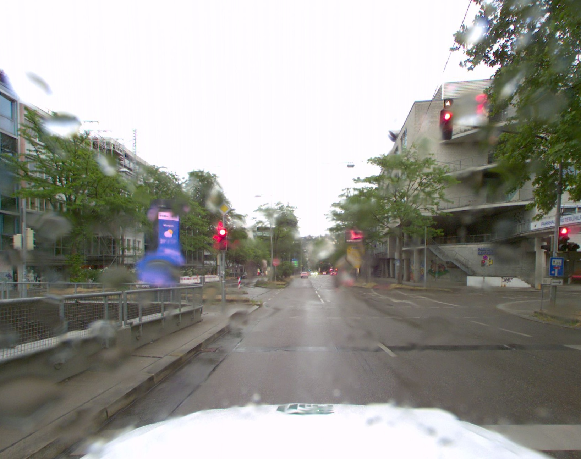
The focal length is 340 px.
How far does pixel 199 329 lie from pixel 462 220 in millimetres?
43953

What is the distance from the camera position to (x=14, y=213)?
29038 millimetres

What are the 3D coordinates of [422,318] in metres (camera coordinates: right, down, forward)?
(4.61, 3.05, 11.50)

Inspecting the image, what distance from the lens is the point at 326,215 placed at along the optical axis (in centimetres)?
4719

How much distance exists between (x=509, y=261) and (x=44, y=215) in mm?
43994

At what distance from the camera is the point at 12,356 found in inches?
145

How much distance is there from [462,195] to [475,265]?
8.62 m

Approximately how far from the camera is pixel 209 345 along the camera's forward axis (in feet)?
24.4

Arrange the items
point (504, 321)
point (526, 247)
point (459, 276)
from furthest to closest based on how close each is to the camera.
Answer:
1. point (459, 276)
2. point (526, 247)
3. point (504, 321)

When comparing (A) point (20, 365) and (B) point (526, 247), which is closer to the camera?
(A) point (20, 365)

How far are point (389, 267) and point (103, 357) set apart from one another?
71430 millimetres

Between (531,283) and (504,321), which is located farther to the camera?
(531,283)

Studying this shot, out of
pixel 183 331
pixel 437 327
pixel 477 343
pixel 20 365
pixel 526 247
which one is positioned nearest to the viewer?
pixel 20 365

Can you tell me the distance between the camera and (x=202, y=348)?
7092 mm

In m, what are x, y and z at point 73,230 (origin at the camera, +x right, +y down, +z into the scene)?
(-17.68, 0.22, 28.96)

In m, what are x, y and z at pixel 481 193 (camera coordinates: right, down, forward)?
(22.92, -4.13, 41.33)

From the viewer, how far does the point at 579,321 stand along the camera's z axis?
9693mm

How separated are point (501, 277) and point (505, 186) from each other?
2420cm

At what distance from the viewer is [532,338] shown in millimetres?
7708

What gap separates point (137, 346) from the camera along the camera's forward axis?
650 centimetres

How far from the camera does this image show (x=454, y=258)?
39469 millimetres

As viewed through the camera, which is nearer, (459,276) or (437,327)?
(437,327)

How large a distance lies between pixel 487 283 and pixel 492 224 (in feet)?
40.1
